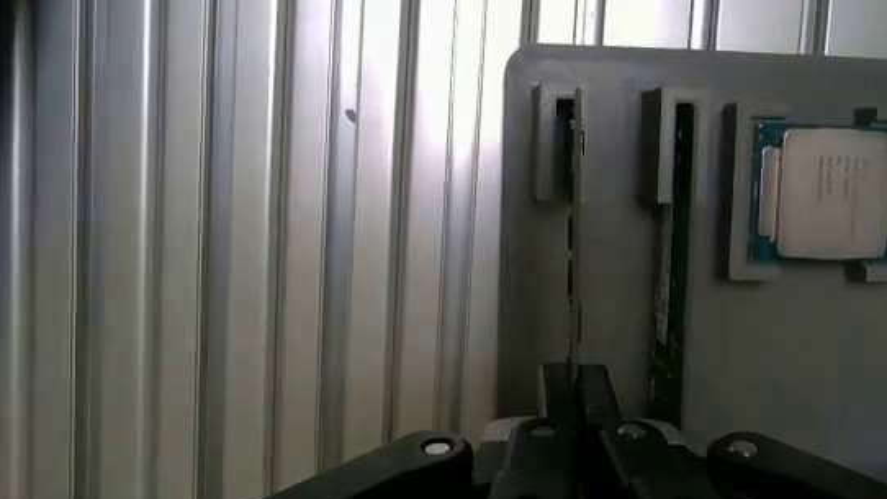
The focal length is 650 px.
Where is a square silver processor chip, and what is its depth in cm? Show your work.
Position in the image: (835, 210)
Edges: (836, 128), (836, 259)
Span in pixels = 259 - 128 = 131 px
True span ≈ 4.2 cm
Distance from the camera = focal length * true span / span in pixels = 650 * 4.2 / 131 = 20.8 cm
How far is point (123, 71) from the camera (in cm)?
20.6
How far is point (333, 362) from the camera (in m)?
0.22
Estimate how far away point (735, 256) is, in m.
0.21
